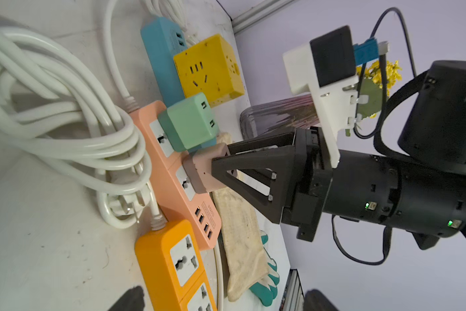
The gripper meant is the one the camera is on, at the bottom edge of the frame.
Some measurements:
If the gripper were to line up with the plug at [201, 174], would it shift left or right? The plug at [201, 174]? left.
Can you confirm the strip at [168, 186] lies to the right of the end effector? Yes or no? no
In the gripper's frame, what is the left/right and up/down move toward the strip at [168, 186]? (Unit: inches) Move 2.3 in to the left and 0.9 in down.
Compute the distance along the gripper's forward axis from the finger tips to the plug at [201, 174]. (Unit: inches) Roughly 6.0 in ahead of the tips.
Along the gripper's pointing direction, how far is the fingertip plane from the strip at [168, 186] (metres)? Estimated 0.132 m.
